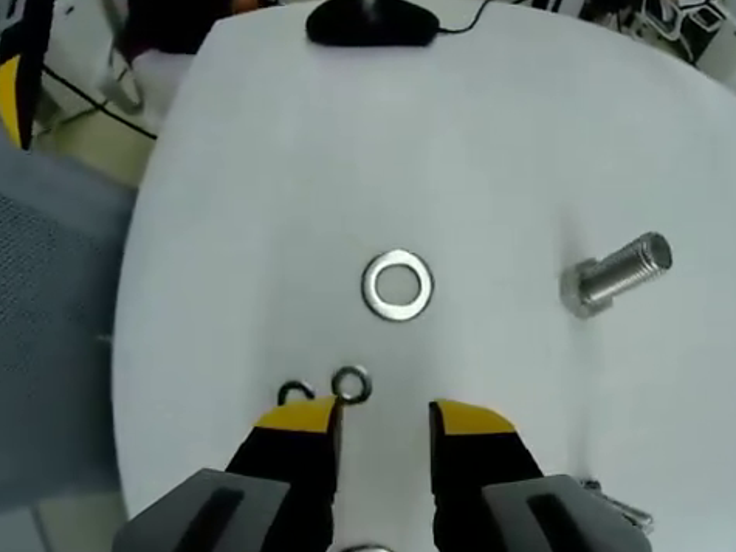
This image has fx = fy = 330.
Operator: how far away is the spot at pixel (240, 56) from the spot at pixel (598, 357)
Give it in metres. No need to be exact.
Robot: 0.34 m
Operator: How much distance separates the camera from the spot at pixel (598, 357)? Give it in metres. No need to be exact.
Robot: 0.14 m
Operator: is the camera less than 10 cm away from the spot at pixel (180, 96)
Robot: no
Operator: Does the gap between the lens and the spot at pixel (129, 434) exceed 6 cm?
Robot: yes
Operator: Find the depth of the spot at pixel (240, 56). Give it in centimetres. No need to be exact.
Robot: 22 cm
